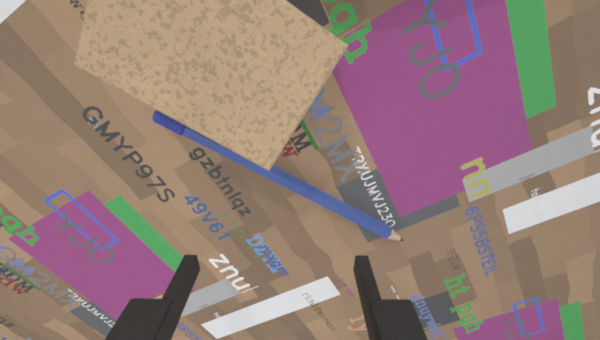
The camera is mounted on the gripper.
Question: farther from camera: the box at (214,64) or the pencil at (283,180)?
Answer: The pencil

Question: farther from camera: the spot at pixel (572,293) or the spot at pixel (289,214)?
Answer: The spot at pixel (572,293)

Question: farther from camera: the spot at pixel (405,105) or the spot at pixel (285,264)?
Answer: The spot at pixel (285,264)

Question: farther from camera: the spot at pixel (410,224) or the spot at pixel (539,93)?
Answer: The spot at pixel (410,224)

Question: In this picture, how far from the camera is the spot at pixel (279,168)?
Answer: About 133 mm

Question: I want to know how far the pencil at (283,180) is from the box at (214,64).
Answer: About 66 mm

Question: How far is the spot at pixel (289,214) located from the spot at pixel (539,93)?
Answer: About 132 mm

